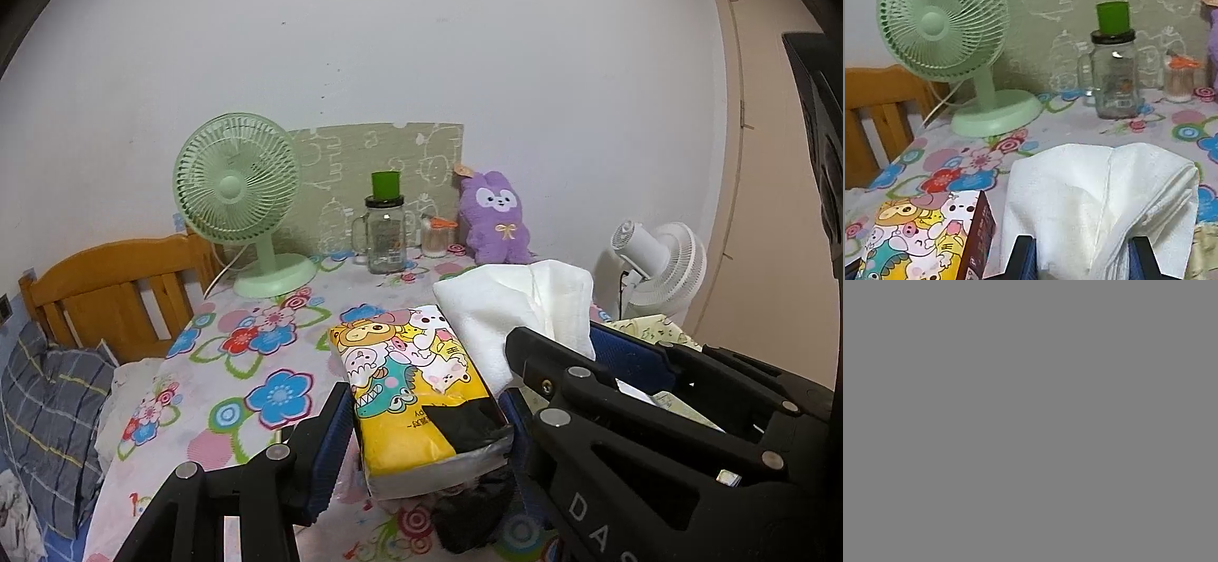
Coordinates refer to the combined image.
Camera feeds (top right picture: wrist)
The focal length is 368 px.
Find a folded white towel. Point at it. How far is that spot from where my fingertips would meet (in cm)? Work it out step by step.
Where the fingertips would meet: pixel (1084, 256), depth ≈ 12.9 cm
Folded white towel: pixel (1103, 218), depth ≈ 12.3 cm
Forward = object depth - fingertip depth = 12.3 - 12.9 = -0.6 cm
Right of the fingertips ≈ 0.6 cm
Down from the fingertips ≈ -1.5 cm
Total distance = √(forward² + right² + down²) = √((-0.6)² + 0.6² + (-1.5)²) = 1.7 cm
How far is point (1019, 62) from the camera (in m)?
0.724
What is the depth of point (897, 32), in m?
0.485
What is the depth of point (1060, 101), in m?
0.691
